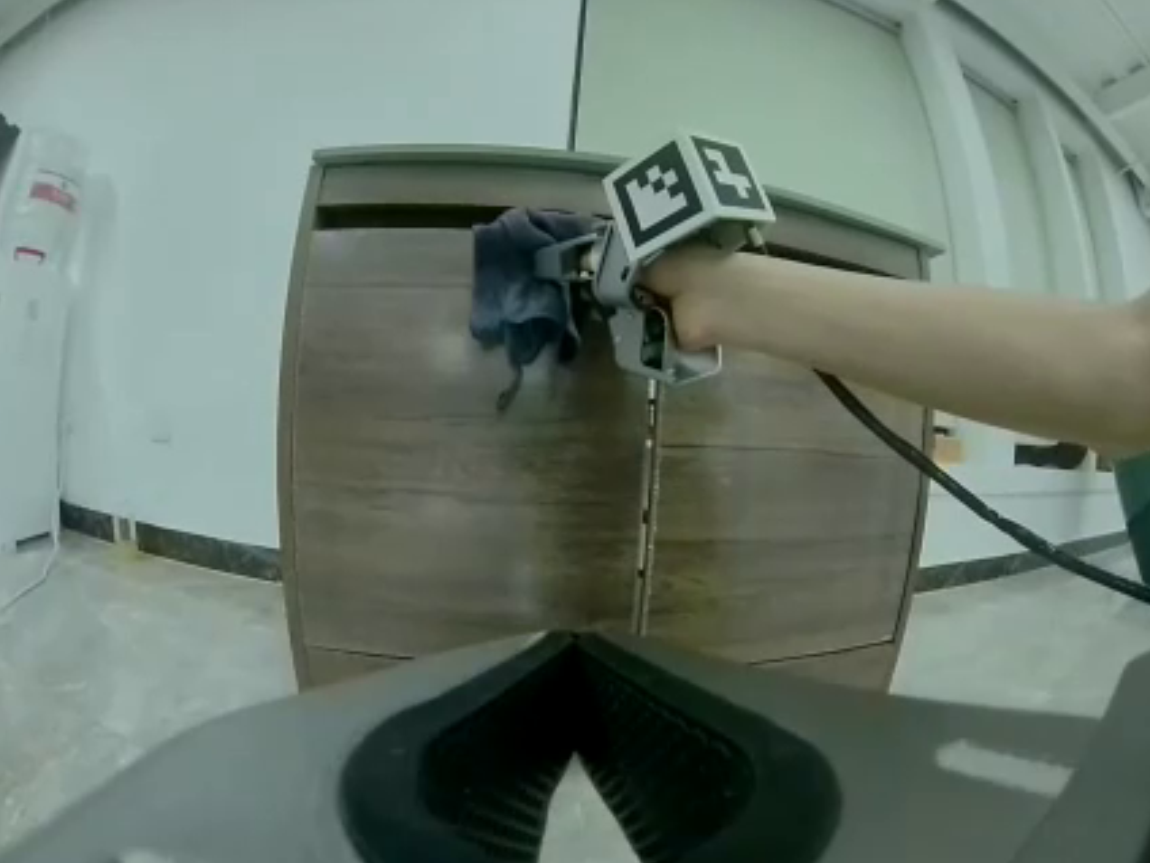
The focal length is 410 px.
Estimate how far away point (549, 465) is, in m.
0.392
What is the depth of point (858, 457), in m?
0.414
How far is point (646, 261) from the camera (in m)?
0.250
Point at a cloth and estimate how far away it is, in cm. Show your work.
Pixel: (519, 313)
Edge pixels: (473, 306), (574, 313)
Size in the image = √((574 − 473)² + (313 − 306)²) = 101 px
Physical size ≈ 9.2 cm
Depth = focal length × physical size ÷ size in the image = 410 × 9.2 ÷ 101 = 37.3 cm
